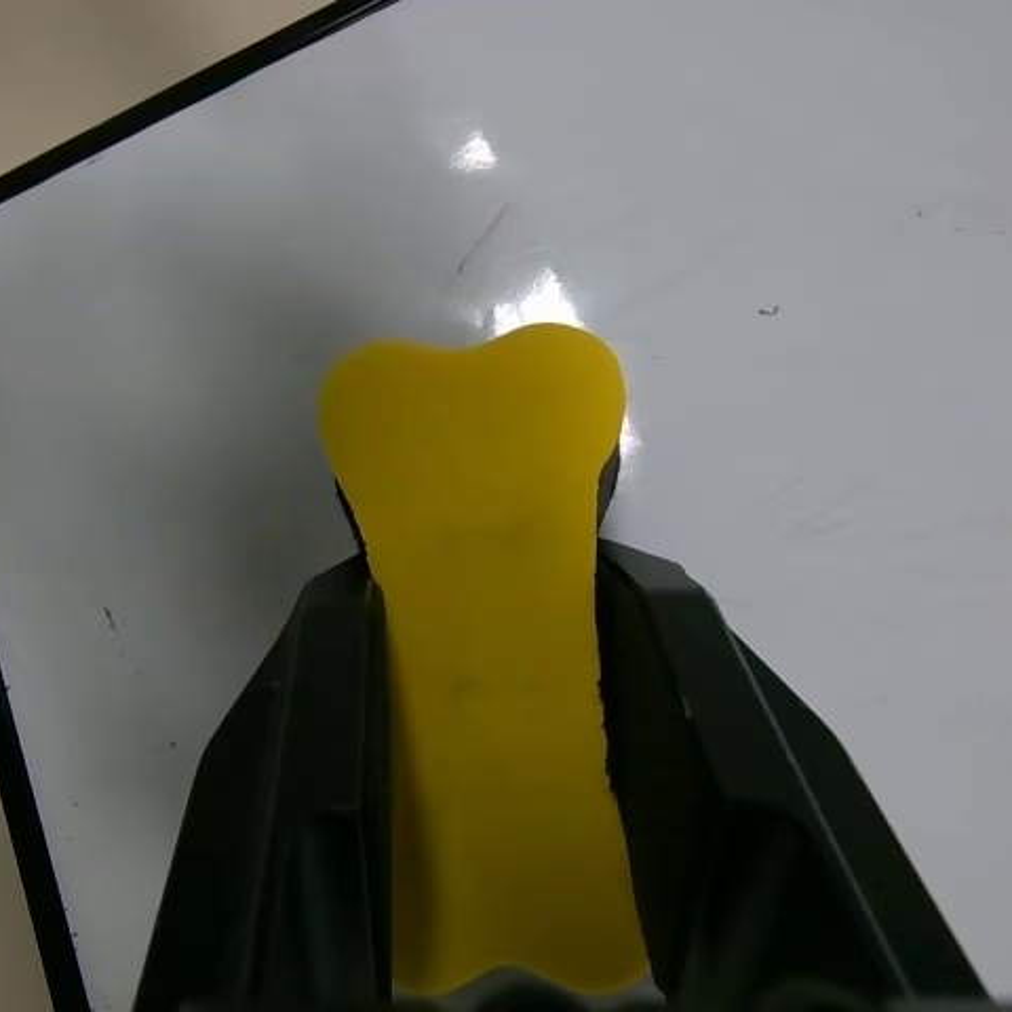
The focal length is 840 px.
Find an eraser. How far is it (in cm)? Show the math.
Location: (481, 633)
Opposite edges: (470, 349), (493, 966)
Apparent size = sqrt((493 - 470)^2 + (966 - 349)^2) = 617 px
Physical size ≈ 6.0 cm
Distance from the camera = focal length * physical size / apparent size = 840 * 6.0 / 617 = 8.2 cm
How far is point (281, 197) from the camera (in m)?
0.12
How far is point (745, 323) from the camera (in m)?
0.10
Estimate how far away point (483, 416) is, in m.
0.09
